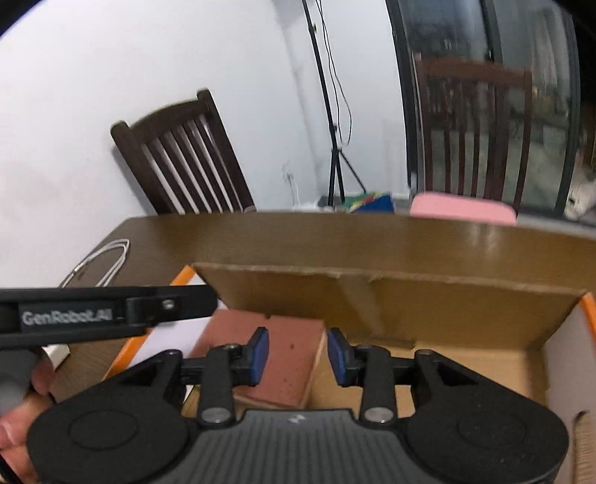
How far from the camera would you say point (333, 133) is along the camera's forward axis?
52.87 inches

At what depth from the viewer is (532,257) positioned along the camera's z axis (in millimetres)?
240

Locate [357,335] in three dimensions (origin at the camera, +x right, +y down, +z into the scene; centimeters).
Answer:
(4.7, 5.4, 22.0)

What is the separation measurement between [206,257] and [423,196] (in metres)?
0.783

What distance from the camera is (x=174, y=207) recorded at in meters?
0.653

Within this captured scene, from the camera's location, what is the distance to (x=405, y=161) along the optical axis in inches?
59.69

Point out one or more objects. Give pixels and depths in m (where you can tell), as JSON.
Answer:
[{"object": "white cable", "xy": [114, 270]}, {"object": "open cardboard box", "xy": [428, 298], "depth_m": 0.175}, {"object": "reddish-brown sponge", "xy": [290, 350], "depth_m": 0.193}]

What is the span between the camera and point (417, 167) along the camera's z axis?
157.7cm

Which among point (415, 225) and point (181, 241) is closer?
point (415, 225)

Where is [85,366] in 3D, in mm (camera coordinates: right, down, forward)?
(-269, 123, 254)

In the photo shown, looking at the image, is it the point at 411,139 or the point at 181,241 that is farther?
the point at 411,139

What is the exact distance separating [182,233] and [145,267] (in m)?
0.091

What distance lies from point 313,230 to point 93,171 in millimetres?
546

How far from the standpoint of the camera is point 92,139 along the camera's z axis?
46.2cm

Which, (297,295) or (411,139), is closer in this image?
(297,295)

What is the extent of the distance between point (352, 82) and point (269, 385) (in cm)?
157.2

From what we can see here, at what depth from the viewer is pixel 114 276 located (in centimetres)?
39.7

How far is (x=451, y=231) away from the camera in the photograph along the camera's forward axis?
0.305 meters
